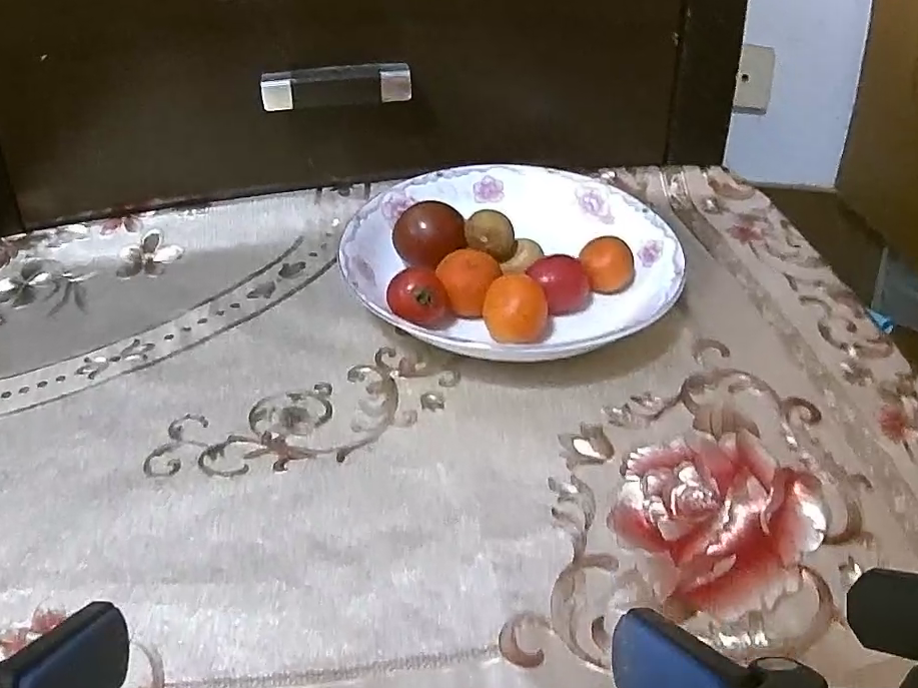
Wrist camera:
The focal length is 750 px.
Fingers open to 0.7 in. Is the orange @ <515, 301> narrow enough for them? True or false? Answer: false
To move the dark red tomato @ <425, 233> onto the spot where the white floral plate @ <554, 206> is, which way and how far in camera left/right, up/down and forward/back? In inches, please. Positive means right and up and forward. Answer: [+3.2, +1.3, +2.0]
Measured from the camera's view, what's the offset of the orange @ <515, 301> from the dark red tomato @ <425, 233> in left/right, up/down and forward/back? In inches, please. Positive means right and up and forward. Answer: [+1.5, -1.7, -1.5]
